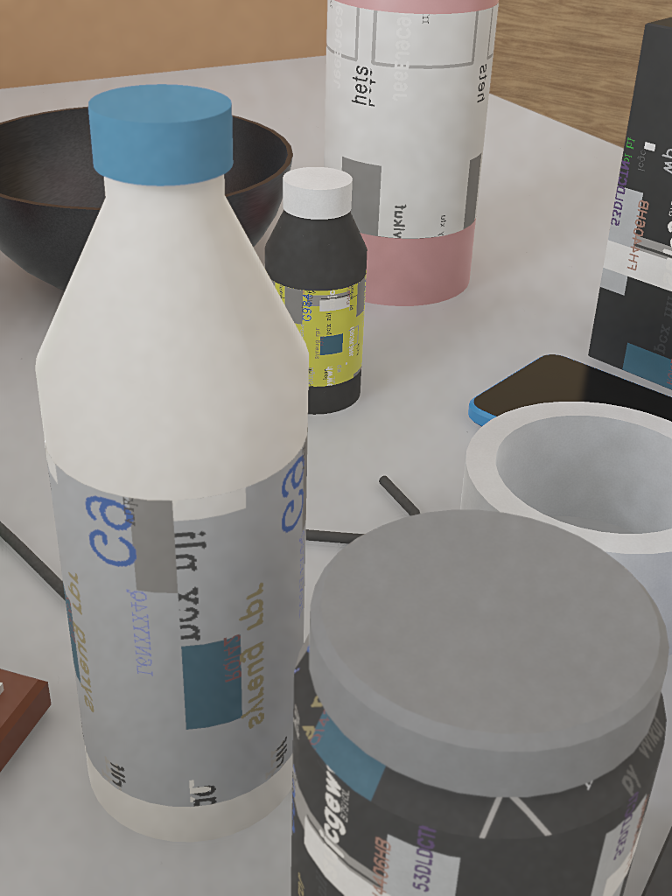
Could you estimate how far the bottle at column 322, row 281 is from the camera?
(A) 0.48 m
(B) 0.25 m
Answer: A
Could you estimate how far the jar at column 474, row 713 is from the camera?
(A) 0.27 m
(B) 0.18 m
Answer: B
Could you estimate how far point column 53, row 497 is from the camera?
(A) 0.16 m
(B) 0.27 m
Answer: B
